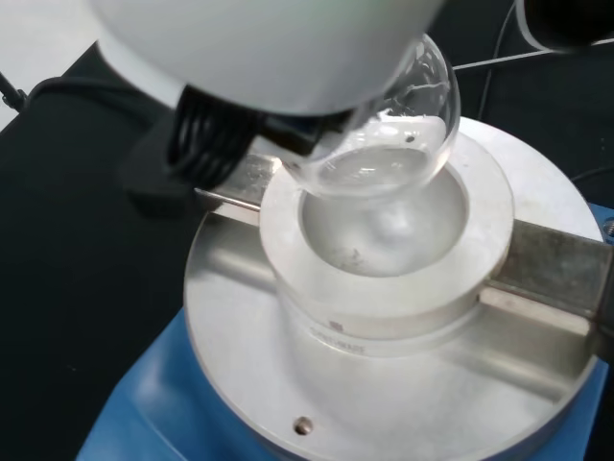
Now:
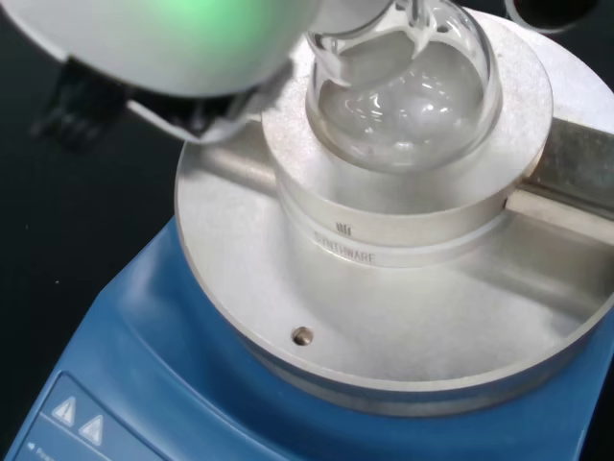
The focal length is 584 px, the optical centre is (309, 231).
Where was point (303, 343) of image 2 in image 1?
[304, 432]
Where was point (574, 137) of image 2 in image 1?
[534, 238]
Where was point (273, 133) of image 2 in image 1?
[270, 243]
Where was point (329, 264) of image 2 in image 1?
[326, 356]
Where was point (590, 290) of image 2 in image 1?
[560, 372]
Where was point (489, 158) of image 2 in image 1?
[460, 261]
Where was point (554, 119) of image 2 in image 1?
[516, 221]
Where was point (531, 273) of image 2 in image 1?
[506, 358]
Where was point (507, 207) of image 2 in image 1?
[481, 301]
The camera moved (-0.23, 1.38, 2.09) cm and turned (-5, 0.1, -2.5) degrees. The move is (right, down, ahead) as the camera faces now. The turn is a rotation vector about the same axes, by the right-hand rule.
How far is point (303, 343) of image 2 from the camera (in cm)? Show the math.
In image 1: (304, 432)
Lens distortion: small
Corrected for the turn = (304, 432) rotated by (5, -0.1, 2.5) degrees = (296, 376)
Parallax in y = 376 - 343 = 33 px
Pixels from centre = 376 - 231 = 145 px
Depth = (focal length · move down - pixels from centre · move ahead) / parallax = (584 · 1.38 - 145 · 2.09) / 33 = (805.92 - 303.05) / 33 = 502.87 / 33 = 15.2 cm
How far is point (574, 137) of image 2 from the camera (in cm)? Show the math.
In image 1: (534, 238)
Lens distortion: small
Corrected for the turn = (534, 238) rotated by (5, -0.1, 2.5) degrees = (534, 197)
Parallax in y = 197 - 137 = 60 px
Pixels from centre = 197 - 231 = -34 px
Depth = (focal length · move down - pixels from centre · move ahead) / parallax = (584 · 1.38 - (-34) · 2.09) / 60 = (805.92 - (-71.06)) / 60 = 876.98 / 60 = 14.6 cm
